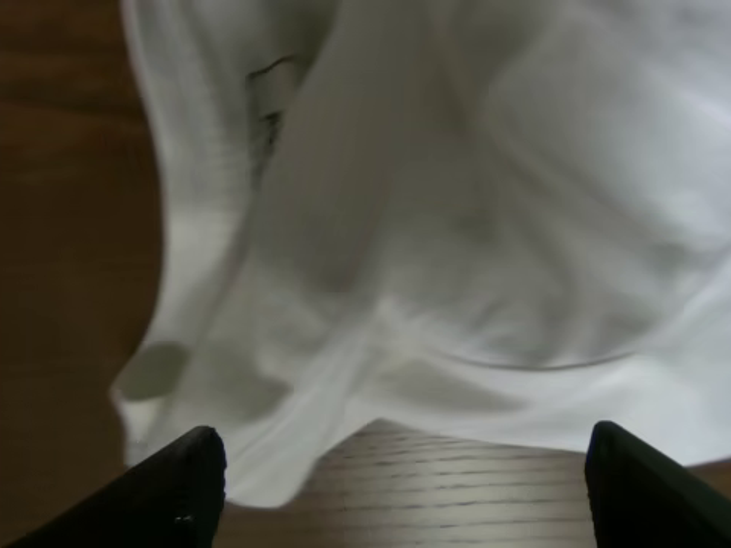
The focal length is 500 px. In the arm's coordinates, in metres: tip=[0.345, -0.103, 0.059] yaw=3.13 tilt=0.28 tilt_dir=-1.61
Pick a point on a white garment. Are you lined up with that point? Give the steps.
White garment: at (443, 229)
Spot straight below the gripper: (390, 347)
Gap right in the picture ≈ 0.016 m
Gap up in the picture ≈ 0.037 m
Picture right, in the arm's axes = (cos(yaw), sin(yaw)) = (cos(3.13), sin(3.13)) = (-1.000, 0.012)
Picture up, in the arm's axes = (-sin(yaw), cos(yaw)) = (-0.012, -1.000)
Move = gap right × picture right + gap up × picture up = 0.016 × (-1.000, 0.012) + 0.037 × (-0.012, -1.000) = (-0.016, -0.037) m
New position = tip + move = (0.345, -0.103) + (-0.016, -0.037) = (0.329, -0.140) m
Length of the move = √((-0.016)² + (-0.037)²) = 0.040 m
Lined up (within 0.02 m)? 0.040 ≥ 0.02, so no
